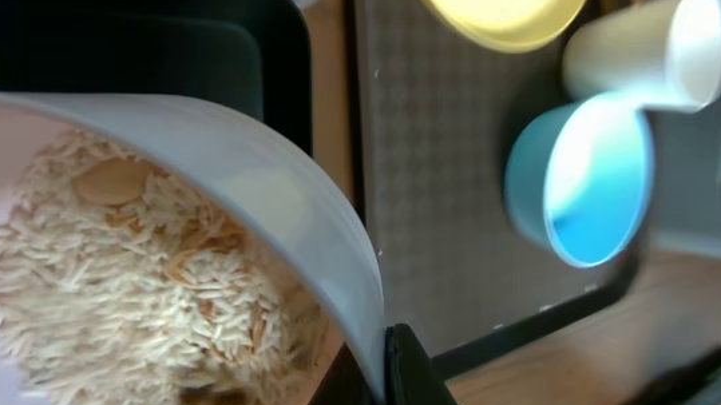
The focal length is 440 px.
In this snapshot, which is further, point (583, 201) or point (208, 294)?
point (583, 201)

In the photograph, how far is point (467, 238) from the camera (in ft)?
1.001

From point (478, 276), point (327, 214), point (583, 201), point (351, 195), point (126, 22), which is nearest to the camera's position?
point (327, 214)

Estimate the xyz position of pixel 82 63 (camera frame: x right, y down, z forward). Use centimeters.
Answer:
(-11.6, -5.8, 18.3)

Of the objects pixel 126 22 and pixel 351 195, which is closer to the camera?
pixel 126 22

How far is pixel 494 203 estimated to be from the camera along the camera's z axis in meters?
0.312

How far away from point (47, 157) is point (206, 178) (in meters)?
0.062

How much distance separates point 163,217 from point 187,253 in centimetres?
1.1

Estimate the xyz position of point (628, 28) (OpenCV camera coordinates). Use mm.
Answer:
(175, -114, 274)

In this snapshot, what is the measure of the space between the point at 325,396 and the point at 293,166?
0.155 ft

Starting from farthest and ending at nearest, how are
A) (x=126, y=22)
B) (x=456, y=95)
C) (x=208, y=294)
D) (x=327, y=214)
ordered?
1. (x=456, y=95)
2. (x=126, y=22)
3. (x=208, y=294)
4. (x=327, y=214)

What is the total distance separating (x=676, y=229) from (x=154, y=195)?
471 mm

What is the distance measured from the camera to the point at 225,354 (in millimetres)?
122

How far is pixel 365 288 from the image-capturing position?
0.286 feet

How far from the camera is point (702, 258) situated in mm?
500

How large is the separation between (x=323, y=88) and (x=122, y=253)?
0.494 ft

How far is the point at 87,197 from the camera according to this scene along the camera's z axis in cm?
10.8

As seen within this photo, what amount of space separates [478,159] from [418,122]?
0.190 feet

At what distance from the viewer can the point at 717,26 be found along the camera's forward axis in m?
0.278

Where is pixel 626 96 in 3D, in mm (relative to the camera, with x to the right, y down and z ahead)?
(183, -73, 289)

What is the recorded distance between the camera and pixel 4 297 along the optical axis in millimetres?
109

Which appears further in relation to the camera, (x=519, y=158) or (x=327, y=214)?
(x=519, y=158)

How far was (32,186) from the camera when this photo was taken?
0.105 metres
